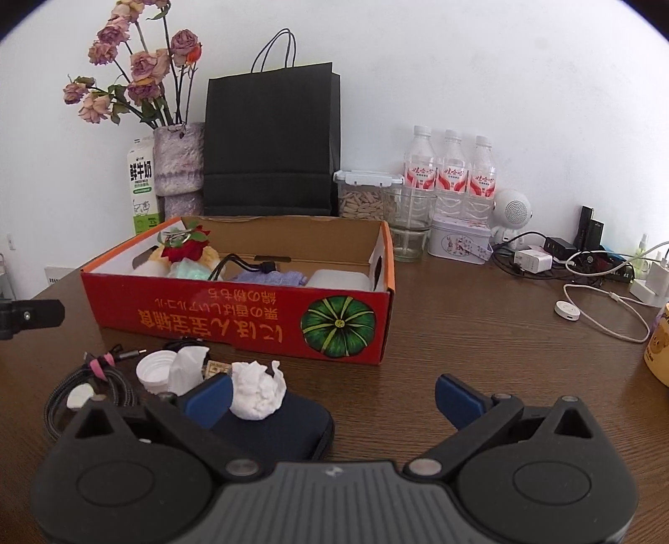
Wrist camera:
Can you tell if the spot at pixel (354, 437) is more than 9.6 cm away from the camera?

yes

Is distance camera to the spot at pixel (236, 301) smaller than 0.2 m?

no

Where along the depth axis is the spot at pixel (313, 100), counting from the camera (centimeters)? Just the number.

43.8

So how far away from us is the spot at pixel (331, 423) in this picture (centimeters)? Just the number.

18.1

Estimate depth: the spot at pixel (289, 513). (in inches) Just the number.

1.7

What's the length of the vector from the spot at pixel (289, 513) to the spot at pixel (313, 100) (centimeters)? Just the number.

54.2

